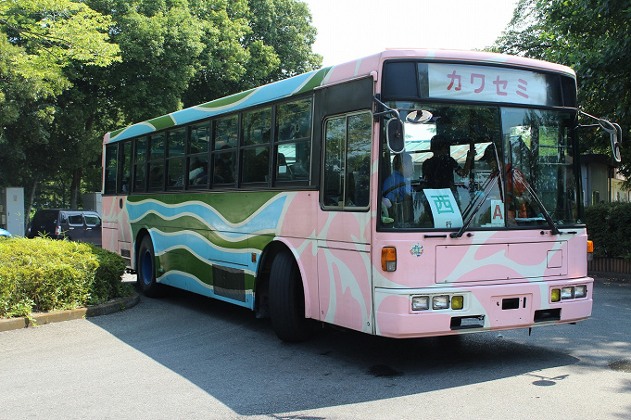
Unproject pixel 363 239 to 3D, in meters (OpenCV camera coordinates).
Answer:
(0.48, 0.29, 6.76)

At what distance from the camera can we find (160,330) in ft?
31.3

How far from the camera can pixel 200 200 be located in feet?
34.9

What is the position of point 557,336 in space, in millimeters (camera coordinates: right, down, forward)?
(3060, 1595, 8625)

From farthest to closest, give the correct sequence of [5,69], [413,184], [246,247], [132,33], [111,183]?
[132,33] > [5,69] > [111,183] > [246,247] > [413,184]

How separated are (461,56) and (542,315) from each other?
9.05ft

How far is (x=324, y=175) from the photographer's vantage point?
24.7ft

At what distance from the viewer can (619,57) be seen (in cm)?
1516

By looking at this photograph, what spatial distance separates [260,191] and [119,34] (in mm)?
23802

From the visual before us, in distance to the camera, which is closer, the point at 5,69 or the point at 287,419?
the point at 287,419

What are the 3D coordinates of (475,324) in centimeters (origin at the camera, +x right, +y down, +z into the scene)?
(154, 110, 654)

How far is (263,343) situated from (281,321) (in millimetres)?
552

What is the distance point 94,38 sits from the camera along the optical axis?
1683 cm

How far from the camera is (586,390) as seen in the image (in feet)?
19.8

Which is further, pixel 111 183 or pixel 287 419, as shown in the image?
pixel 111 183

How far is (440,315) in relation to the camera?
639 centimetres

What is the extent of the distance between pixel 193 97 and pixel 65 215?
14.5 m

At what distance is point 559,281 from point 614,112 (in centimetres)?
1025

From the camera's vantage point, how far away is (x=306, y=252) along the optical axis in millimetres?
7797

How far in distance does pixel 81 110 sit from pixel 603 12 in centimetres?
2352

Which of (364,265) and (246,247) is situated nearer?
(364,265)

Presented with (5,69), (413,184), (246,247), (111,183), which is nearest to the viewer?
(413,184)

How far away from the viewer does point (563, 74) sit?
7.43 metres
